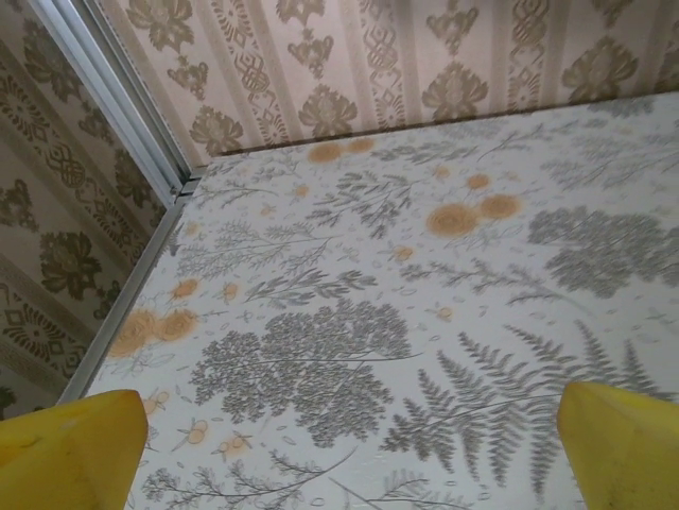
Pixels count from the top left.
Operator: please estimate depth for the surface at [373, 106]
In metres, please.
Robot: That's 0.465 metres.
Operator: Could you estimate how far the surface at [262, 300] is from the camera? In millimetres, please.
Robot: I'd estimate 333 millimetres.
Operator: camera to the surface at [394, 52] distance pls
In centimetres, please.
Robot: Close to 42.2 centimetres.
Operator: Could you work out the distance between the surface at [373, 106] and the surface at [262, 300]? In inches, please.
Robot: Somewhere around 10.3 inches.
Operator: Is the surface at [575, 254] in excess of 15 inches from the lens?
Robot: nope
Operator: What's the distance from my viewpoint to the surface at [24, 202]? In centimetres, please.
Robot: Depth: 35.9 centimetres.
